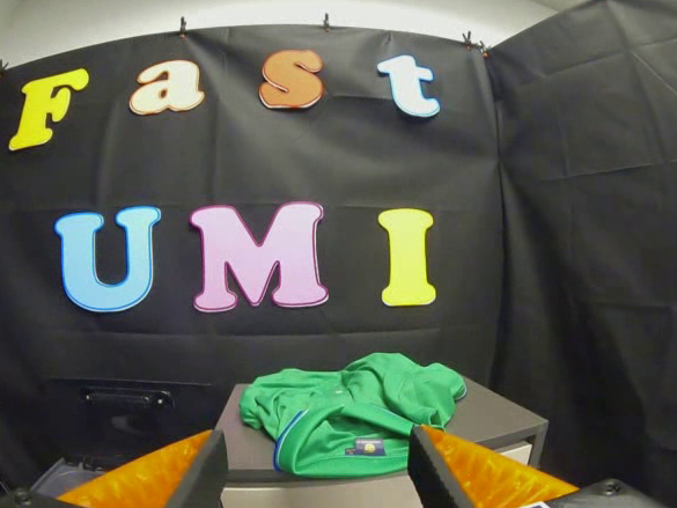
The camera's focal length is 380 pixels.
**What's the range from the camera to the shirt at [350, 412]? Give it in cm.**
37.3 cm from the camera.

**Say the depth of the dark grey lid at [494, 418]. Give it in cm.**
Close to 36.7 cm.

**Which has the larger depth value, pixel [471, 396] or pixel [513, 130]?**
Probably pixel [513, 130].

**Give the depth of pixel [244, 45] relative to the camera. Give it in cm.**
It's about 106.7 cm away.

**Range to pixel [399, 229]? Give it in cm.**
Roughly 105.7 cm from the viewpoint.

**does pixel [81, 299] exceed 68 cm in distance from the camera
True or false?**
true

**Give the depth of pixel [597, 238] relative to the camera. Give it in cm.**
About 78.7 cm from the camera.

